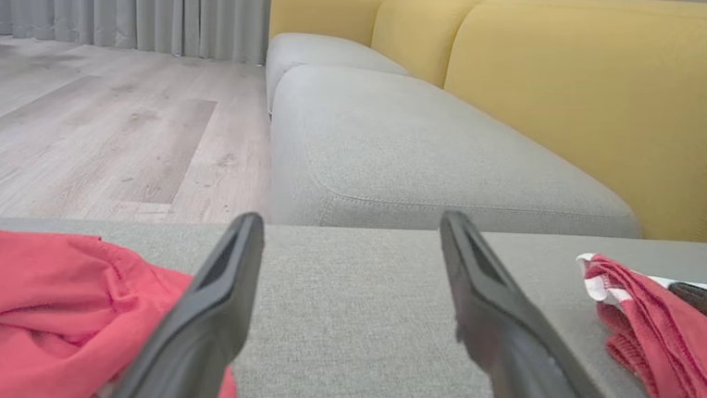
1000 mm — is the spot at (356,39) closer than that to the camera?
no
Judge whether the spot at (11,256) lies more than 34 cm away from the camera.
no
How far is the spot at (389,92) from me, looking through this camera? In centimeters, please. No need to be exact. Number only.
117
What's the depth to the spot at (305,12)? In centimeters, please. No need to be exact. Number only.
265
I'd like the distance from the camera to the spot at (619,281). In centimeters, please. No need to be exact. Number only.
29
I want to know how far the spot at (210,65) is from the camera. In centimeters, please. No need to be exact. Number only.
313
